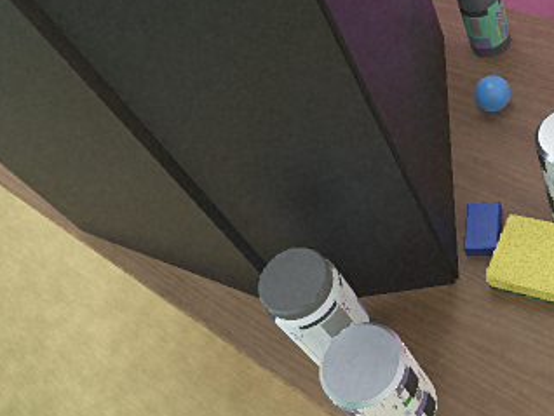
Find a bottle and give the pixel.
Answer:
(481, 7)

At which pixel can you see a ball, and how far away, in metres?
(492, 93), 0.787 metres

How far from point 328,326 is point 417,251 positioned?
0.382 feet

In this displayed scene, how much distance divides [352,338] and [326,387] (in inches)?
1.76

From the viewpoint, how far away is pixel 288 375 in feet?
2.441

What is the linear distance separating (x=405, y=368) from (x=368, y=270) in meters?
0.148

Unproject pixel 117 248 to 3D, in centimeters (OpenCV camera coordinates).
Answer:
(-19.4, 4.9, 94.6)

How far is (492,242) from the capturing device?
27.82 inches

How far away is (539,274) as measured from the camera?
657 millimetres

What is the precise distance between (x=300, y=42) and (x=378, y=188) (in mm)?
167

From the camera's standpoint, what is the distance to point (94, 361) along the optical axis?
6.364 ft

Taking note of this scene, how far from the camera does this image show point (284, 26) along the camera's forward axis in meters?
0.468

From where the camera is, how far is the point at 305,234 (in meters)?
0.666

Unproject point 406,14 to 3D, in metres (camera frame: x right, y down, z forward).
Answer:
(0.124, -0.185, 0.700)

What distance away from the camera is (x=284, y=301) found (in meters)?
0.609

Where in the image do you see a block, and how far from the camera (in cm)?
(483,228), 71.9 cm

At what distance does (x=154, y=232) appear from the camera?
2.594ft
